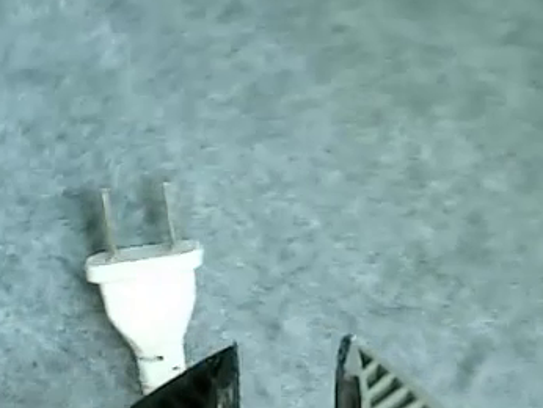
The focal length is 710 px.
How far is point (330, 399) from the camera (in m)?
0.175
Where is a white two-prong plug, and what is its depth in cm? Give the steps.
Location: (146, 281)
Edge pixels: (104, 302), (201, 254)
Size in the image = √((201 - 104)² + (302 - 254)²) = 108 px
Real size ≈ 2.4 cm
Distance = focal length · real size / size in the image = 710 · 2.4 / 108 = 15.8 cm
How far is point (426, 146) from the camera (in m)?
0.163
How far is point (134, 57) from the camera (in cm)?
15.2
